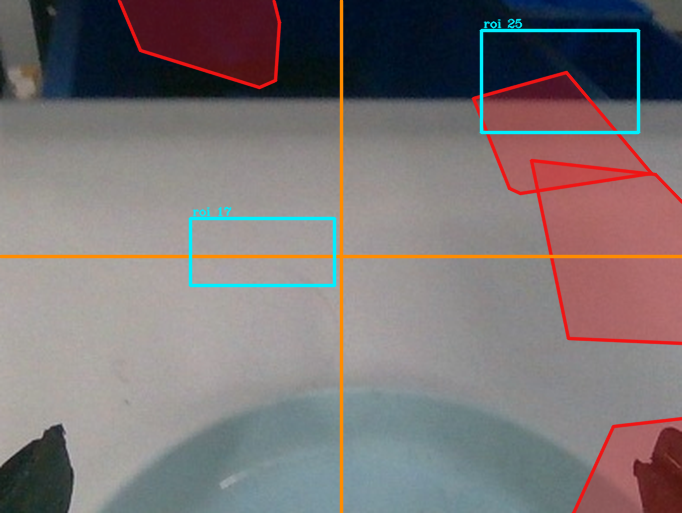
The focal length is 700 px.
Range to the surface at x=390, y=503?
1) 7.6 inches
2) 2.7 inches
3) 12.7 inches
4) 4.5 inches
1) 7.6 inches
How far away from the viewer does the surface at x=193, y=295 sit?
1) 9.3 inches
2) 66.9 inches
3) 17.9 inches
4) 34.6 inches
1) 9.3 inches
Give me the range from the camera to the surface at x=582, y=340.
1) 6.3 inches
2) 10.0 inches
2) 10.0 inches
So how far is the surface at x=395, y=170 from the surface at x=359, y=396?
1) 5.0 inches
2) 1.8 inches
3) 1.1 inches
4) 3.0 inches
1) 5.0 inches
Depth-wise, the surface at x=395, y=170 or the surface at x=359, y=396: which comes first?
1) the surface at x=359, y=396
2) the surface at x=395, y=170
1) the surface at x=359, y=396
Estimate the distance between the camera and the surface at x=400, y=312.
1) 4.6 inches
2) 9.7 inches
2) 9.7 inches
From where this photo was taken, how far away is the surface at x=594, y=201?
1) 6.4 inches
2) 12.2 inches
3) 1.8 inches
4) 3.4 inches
2) 12.2 inches
